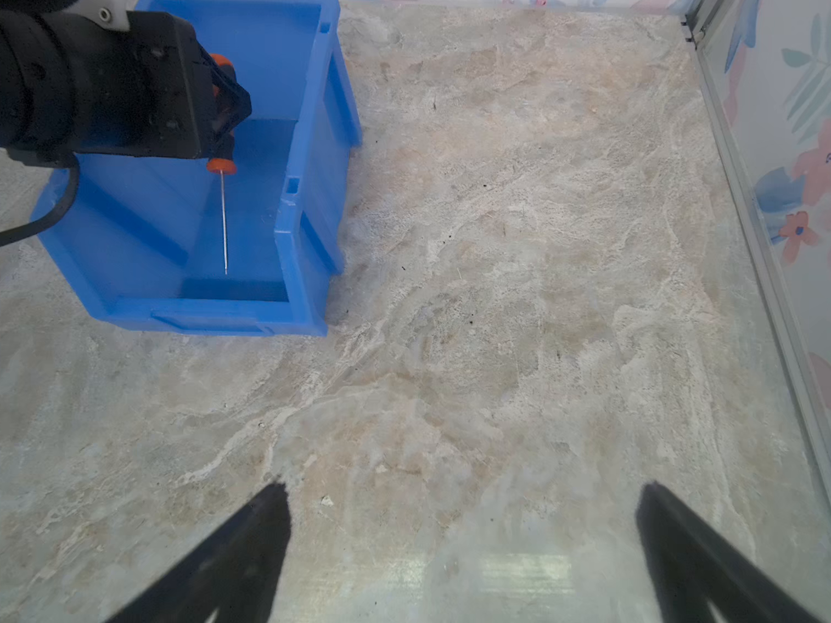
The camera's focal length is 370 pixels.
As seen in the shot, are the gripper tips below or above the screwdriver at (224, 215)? Below.
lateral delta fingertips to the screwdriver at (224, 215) 221 mm to the left.
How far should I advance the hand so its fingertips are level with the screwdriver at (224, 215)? 273 mm.
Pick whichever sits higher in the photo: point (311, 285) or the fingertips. Point (311, 285).
